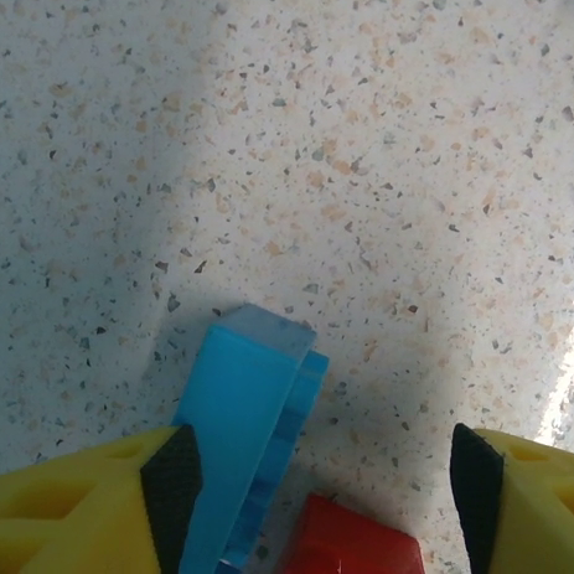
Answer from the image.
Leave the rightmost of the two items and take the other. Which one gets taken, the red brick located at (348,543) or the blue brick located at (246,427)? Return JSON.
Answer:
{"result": "the blue brick"}
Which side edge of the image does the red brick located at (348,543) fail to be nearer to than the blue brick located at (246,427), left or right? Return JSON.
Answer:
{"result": "left"}
